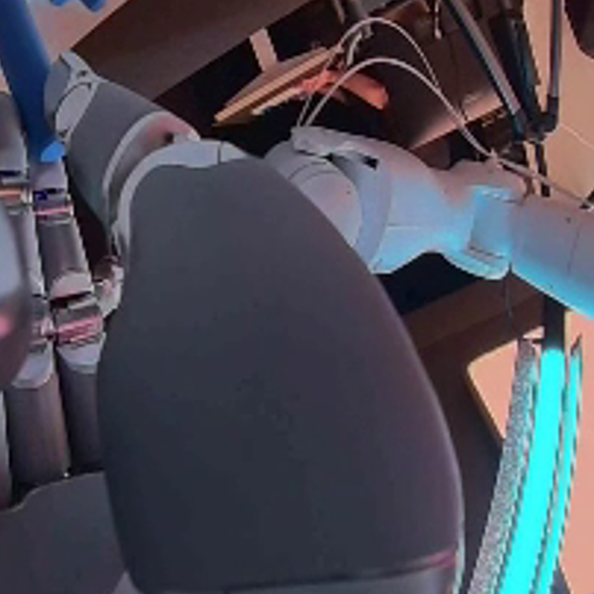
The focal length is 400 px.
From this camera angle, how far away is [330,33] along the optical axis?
57.37 inches

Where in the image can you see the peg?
(19, 66)

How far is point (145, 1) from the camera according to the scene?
306mm

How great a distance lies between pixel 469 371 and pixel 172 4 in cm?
250.4

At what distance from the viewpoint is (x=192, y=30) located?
456 mm

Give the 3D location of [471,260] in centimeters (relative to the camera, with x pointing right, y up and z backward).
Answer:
(20.8, 2.9, -46.5)

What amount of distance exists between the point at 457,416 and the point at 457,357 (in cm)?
36.2

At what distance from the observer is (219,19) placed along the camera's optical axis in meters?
0.471

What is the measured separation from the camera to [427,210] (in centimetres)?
39.9

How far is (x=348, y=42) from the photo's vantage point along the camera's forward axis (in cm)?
128.0

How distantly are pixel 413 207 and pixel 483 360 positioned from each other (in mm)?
2358

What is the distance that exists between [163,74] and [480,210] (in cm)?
48.0

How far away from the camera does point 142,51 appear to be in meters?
0.423

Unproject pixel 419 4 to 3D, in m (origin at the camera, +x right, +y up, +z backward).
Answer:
(0.507, 0.807, -1.317)

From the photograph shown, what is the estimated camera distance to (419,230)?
1.301 feet
